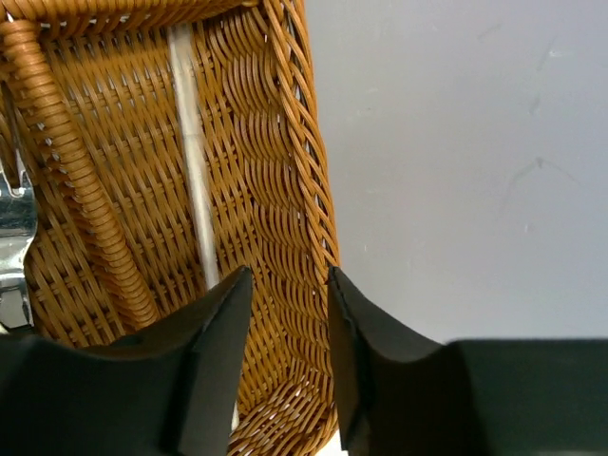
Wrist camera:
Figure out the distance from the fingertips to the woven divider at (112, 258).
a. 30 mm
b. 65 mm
b
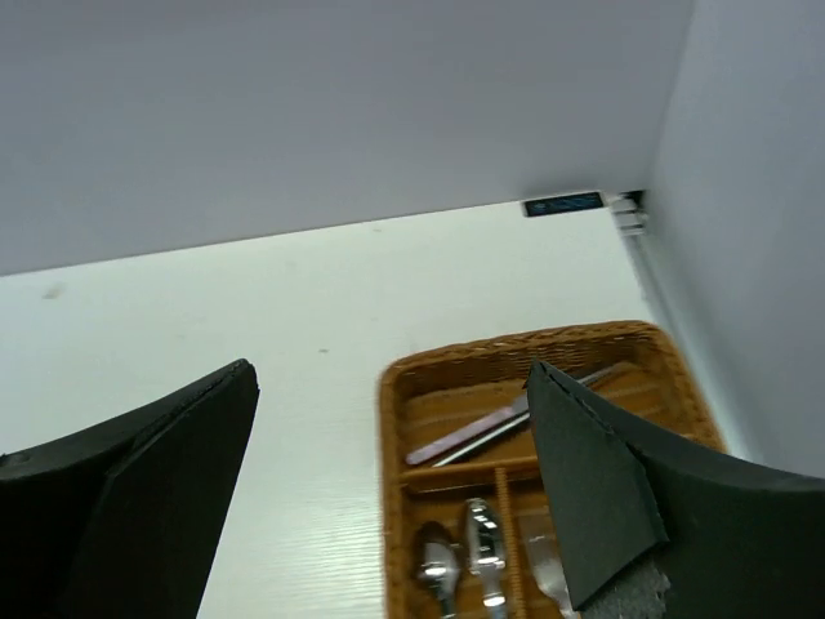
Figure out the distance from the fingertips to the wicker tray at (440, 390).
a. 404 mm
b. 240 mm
a
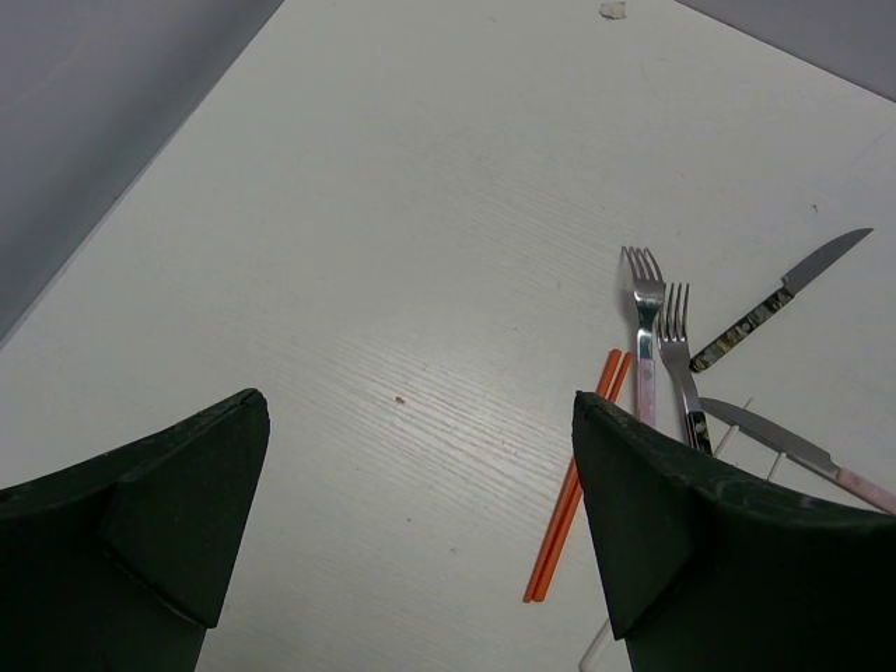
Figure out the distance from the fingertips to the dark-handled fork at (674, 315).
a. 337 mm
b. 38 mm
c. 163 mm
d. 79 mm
a
